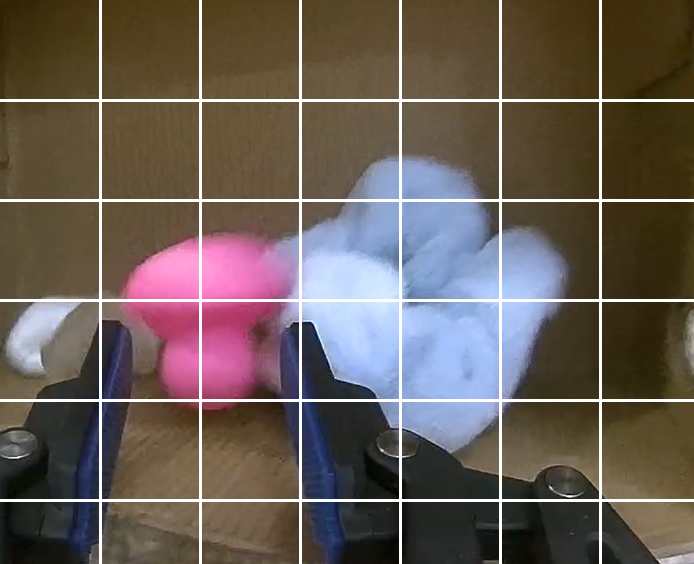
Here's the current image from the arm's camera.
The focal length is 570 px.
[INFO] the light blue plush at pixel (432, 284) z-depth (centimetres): 15
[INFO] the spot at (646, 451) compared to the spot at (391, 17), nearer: spot at (646, 451)
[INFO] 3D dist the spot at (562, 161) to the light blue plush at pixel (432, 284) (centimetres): 7
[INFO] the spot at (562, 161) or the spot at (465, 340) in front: spot at (465, 340)
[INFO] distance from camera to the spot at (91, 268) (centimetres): 23
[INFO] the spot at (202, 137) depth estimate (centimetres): 21
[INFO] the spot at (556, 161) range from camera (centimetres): 18
